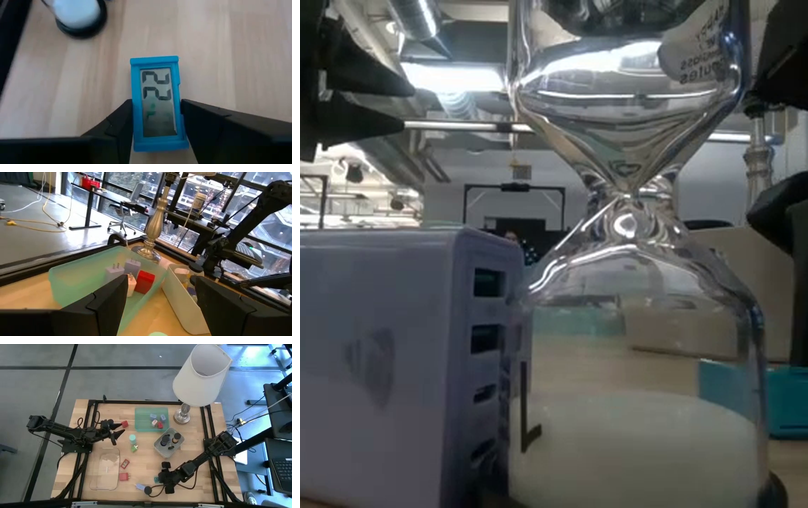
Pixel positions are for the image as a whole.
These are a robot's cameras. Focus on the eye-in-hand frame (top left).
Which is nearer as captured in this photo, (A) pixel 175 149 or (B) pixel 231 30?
(A) pixel 175 149

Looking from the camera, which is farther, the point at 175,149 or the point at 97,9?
the point at 97,9

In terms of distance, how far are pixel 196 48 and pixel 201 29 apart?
19 millimetres

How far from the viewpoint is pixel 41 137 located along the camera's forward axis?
112 mm

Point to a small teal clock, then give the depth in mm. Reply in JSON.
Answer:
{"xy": [158, 102], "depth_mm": 102}

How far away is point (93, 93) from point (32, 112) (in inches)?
2.02

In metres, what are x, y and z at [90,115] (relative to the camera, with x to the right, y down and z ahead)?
(-0.042, 0.026, 0.114)

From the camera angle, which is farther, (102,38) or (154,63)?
(102,38)

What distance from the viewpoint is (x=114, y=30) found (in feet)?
0.43

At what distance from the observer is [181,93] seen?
114 millimetres

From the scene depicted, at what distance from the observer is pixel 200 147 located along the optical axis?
0.252ft

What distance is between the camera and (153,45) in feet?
0.41

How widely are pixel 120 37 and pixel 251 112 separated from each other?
11.9 centimetres

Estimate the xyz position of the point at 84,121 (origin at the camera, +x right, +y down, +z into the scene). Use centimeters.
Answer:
(-4.7, 3.0, 11.3)

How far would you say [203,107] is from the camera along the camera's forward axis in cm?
7.9

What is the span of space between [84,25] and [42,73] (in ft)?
0.17

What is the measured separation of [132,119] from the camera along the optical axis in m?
0.09

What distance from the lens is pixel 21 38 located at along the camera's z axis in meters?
0.13
